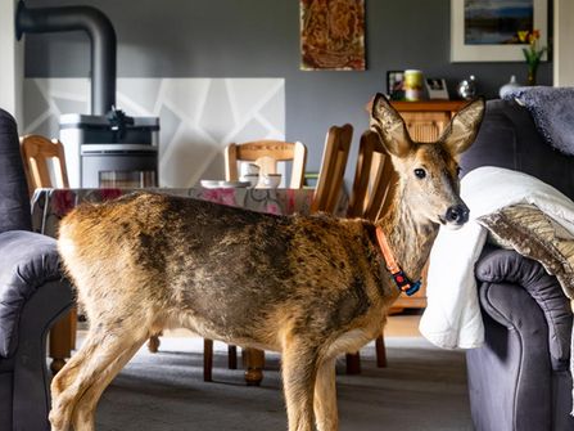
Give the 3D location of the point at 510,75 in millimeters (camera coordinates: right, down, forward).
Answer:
(1718, -1075, 8394)

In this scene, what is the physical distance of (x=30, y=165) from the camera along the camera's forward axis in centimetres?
477

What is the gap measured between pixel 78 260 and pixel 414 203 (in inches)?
29.4

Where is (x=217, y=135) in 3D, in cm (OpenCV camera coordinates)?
(-53, -61, 833)

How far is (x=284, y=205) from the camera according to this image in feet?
13.9

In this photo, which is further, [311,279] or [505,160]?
[505,160]

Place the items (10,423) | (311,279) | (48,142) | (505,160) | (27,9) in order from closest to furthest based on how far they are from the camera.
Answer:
1. (311,279)
2. (10,423)
3. (505,160)
4. (48,142)
5. (27,9)

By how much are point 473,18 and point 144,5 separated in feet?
8.29

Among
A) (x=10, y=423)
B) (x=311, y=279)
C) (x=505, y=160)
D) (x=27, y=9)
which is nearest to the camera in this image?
(x=311, y=279)

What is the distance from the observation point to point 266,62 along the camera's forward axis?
837 centimetres

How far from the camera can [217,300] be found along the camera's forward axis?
2.32 m

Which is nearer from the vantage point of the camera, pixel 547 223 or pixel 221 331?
pixel 221 331

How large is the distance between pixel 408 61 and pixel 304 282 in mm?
6297

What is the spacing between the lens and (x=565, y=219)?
9.70 feet

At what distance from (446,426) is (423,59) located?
17.0 ft

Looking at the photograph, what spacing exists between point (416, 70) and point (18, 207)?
17.6 feet

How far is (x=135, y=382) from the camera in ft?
14.7

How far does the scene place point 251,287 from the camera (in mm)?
2310

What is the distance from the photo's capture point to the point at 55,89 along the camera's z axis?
27.3 ft

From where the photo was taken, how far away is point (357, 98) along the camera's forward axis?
8.37 m

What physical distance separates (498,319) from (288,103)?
560 cm

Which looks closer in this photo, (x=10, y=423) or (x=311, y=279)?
(x=311, y=279)

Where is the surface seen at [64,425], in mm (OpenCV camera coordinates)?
(-491, 463, 2374)
